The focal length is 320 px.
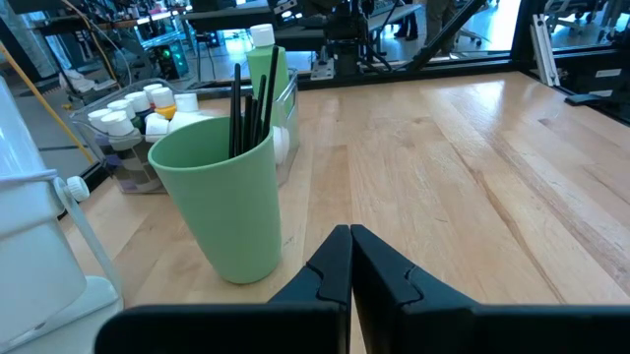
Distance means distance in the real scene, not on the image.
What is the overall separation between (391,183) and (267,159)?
0.639 feet

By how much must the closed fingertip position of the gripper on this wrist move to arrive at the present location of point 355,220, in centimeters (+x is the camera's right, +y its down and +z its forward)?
(2.9, 2.3, 21.7)

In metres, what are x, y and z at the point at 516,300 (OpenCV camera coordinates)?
(0.145, 0.088, 0.230)

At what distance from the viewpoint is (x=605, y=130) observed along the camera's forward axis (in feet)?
1.386

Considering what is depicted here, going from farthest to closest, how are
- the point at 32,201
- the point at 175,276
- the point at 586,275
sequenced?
the point at 175,276 → the point at 586,275 → the point at 32,201

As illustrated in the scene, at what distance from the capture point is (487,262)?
10.32 inches

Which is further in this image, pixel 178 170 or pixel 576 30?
pixel 576 30

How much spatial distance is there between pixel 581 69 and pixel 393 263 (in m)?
0.834

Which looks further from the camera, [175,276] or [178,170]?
[175,276]

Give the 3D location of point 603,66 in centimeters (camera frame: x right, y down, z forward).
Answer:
(59.6, -23.7, 65.6)

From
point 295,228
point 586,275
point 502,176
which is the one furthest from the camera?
point 502,176

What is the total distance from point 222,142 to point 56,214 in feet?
0.403

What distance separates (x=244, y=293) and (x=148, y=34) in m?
5.294

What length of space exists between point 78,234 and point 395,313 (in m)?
0.416

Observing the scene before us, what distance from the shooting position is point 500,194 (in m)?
0.334

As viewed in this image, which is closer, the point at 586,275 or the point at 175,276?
the point at 586,275

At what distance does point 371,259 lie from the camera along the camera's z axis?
3.08 inches

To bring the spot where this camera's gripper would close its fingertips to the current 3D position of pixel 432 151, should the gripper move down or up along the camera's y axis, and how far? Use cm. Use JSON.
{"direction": "up", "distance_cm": 5.7}

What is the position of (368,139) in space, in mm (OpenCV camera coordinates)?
(77, -61, 479)

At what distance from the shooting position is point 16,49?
419.9 centimetres

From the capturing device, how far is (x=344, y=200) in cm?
35.8

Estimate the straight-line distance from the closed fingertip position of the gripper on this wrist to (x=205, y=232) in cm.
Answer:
16.1

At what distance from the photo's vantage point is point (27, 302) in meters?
0.186

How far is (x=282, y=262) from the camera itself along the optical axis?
11.43 inches

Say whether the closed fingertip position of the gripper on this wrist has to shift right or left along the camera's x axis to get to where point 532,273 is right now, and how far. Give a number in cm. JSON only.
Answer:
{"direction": "right", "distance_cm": 15.8}

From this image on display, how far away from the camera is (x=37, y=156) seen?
0.665ft

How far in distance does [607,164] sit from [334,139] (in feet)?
1.100
